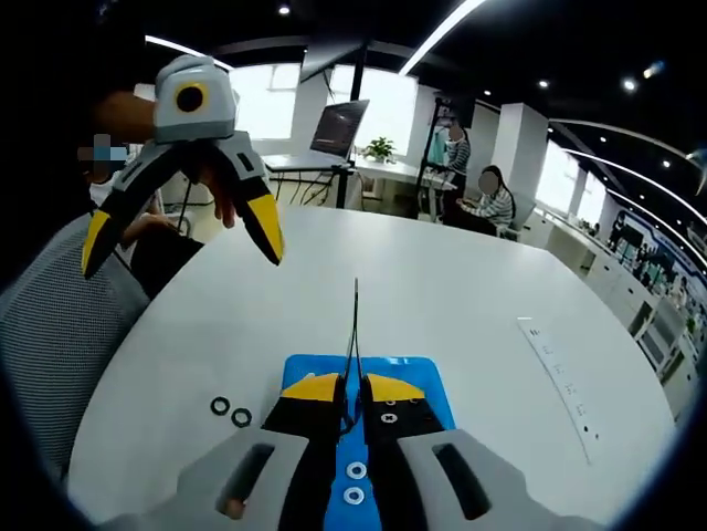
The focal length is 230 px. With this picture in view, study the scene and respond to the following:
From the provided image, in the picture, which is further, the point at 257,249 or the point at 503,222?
the point at 503,222

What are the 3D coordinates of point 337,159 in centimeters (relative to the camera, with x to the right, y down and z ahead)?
(-5.9, -38.6, 74.6)

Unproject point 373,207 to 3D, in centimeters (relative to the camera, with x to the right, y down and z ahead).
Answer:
(26.1, -85.8, 306.7)

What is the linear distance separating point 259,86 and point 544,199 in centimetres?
582.4

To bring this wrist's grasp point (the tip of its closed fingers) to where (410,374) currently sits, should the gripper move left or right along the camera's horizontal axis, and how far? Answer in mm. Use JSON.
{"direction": "right", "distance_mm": 44}

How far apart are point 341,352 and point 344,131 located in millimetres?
756

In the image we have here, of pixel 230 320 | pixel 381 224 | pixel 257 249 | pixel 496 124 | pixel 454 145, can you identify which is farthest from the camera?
pixel 496 124

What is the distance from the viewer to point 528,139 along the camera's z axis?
2673 mm

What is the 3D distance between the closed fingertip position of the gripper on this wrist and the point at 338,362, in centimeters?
5.2

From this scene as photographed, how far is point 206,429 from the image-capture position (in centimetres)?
13.4

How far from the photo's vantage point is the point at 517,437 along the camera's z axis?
15.2 centimetres

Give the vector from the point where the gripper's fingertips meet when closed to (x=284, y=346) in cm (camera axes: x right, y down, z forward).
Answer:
(-8.0, 2.0, 11.0)

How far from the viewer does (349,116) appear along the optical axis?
0.70 m

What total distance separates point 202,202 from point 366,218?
3156 mm

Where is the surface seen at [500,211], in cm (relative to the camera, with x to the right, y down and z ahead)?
(132.2, -53.5, 176.7)

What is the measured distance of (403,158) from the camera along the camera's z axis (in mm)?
3847

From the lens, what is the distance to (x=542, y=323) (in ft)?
1.08

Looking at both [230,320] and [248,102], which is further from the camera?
[248,102]

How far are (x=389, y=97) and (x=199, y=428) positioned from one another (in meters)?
4.55

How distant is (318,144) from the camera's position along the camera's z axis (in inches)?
33.84

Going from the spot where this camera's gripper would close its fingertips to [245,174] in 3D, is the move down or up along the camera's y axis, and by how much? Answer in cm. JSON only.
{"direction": "up", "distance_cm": 13.4}

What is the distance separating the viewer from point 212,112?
0.13 meters

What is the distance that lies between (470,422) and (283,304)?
0.26 meters

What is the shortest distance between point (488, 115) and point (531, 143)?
3.319ft

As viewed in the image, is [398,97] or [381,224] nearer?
[381,224]

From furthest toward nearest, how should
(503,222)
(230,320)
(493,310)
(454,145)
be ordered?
1. (503,222)
2. (454,145)
3. (493,310)
4. (230,320)

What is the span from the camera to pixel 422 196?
213.8 cm
